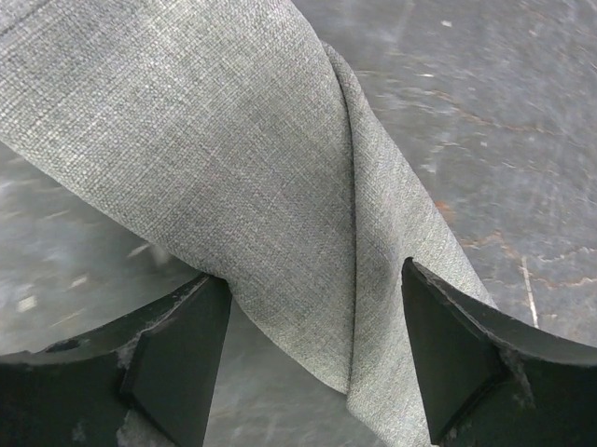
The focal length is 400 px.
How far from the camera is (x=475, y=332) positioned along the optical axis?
80 millimetres

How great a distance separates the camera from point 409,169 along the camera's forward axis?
0.173 metres

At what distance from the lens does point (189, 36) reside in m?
0.123

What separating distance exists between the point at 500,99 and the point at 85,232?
0.204 meters

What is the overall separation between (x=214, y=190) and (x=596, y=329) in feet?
0.959

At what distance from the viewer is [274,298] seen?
151 millimetres

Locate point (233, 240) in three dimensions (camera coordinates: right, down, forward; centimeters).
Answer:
(-2.2, 0.6, 14.1)

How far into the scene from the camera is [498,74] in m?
0.206

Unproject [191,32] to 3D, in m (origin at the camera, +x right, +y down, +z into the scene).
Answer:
(-0.032, -0.058, 0.124)

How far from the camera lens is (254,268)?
0.477 ft

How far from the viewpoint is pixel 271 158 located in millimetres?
141

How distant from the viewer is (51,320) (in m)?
0.134

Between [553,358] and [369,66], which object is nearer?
[553,358]

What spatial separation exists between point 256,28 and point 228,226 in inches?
2.58

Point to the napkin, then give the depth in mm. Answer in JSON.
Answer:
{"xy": [236, 158], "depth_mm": 136}

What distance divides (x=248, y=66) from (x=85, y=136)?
5.3 cm

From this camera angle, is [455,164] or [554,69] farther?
[554,69]

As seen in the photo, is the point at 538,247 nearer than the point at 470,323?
No
